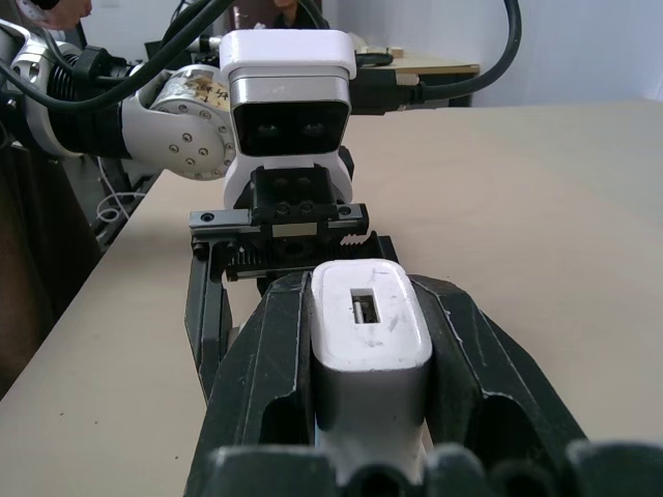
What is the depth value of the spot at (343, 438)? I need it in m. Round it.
0.07 m.
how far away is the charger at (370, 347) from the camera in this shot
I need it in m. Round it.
0.07 m.
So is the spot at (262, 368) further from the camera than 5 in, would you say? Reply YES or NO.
NO.
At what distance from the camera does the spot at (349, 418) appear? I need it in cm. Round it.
7 cm.
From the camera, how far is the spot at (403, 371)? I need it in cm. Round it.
7 cm.
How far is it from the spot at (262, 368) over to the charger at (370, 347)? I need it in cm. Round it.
2 cm.
